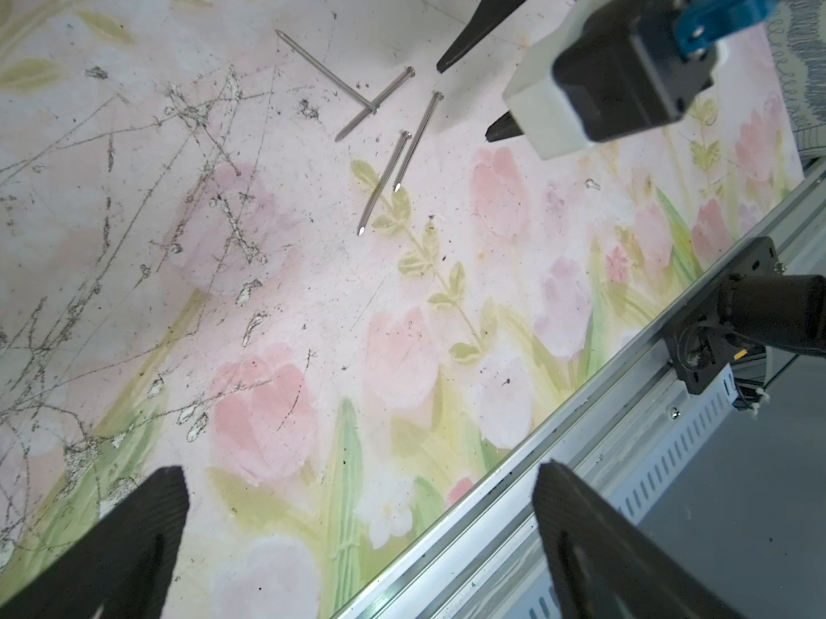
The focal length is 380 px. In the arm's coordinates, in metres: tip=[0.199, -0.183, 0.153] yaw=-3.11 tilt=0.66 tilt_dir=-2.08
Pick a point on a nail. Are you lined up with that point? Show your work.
Nail: at (437, 96)
Spot straight below the gripper: (273, 383)
Offset right in the image: about 0.110 m
Offset up in the image: about 0.179 m
Image right, in the arm's axes = (cos(yaw), sin(yaw)) = (cos(-3.11), sin(-3.11)) = (-1.000, -0.032)
Image up, in the arm's axes = (-sin(yaw), cos(yaw)) = (0.032, -1.000)
Move = offset right * image right + offset up * image up = 0.110 * (-1.000, -0.032) + 0.179 * (0.032, -1.000) = (-0.104, -0.183) m
New position = tip + move = (0.199, -0.183) + (-0.104, -0.183) = (0.095, -0.366) m
Length of the move = sqrt((-0.104)^2 + (-0.183)^2) = 0.210 m
Lined up (within 0.02 m)? 0.210 >= 0.02, so no
